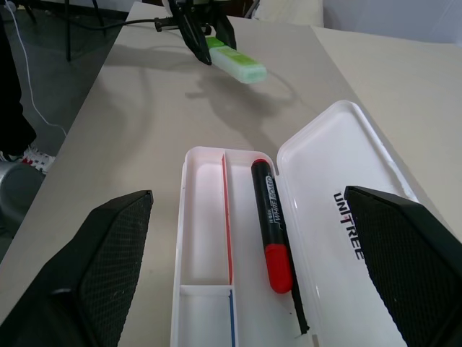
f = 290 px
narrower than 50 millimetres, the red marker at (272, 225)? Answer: yes
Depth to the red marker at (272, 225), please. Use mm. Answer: 232
